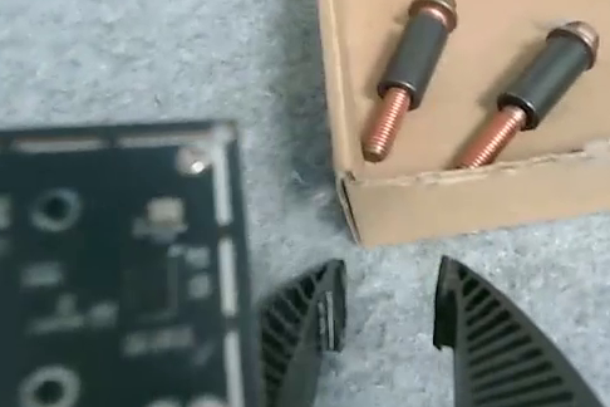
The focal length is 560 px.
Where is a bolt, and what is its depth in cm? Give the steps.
Position in the image: (432, 11)
Endpoints: (386, 67), (427, 85)
Apparent span = √((427 - 386)² + (85 - 67)²) = 45 px
Physical span ≈ 1.7 cm
Distance from the camera = focal length · physical span / apparent span = 560 · 1.7 / 45 = 21.2 cm
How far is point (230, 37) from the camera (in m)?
0.243
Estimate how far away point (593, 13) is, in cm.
23.7
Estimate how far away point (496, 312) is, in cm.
10.9
